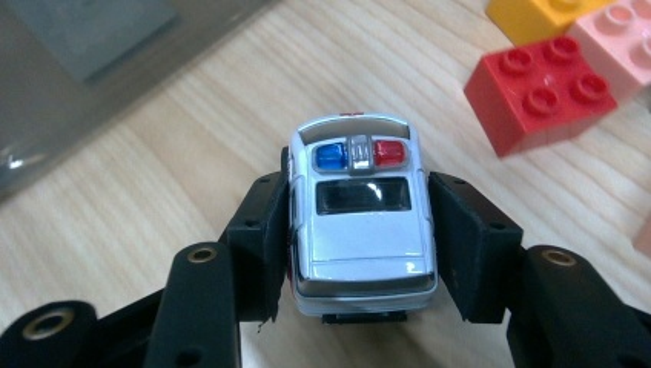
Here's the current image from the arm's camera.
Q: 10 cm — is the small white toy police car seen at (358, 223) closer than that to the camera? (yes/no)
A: yes
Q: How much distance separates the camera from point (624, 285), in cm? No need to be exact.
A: around 10 cm
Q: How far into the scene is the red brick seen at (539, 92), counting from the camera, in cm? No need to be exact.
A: around 10 cm
